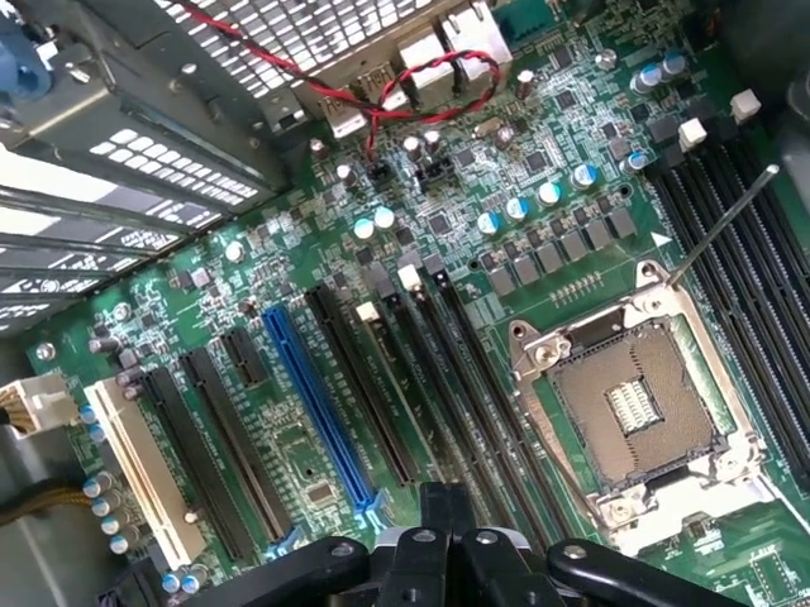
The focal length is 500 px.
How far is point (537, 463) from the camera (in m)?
0.204
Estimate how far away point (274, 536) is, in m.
0.208
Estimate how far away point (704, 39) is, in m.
0.193
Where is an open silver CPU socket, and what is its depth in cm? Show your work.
Position in the image: (633, 406)
Endpoints: (593, 314), (688, 521)
Span in pixels = √((688 - 593)² + (521 - 314)²) = 228 px
Actual span ≈ 8.9 cm
Distance = focal length × actual span / span in pixels = 500 × 8.9 / 228 = 19.5 cm
